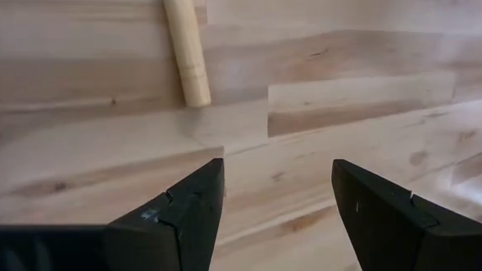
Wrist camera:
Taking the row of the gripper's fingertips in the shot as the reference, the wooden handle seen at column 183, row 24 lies above it.
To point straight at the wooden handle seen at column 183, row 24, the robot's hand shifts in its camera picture up.
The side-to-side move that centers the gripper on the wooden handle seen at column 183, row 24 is 5.5cm left.
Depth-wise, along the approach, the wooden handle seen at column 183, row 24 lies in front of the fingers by 8.2cm.
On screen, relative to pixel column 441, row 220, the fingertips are higher.
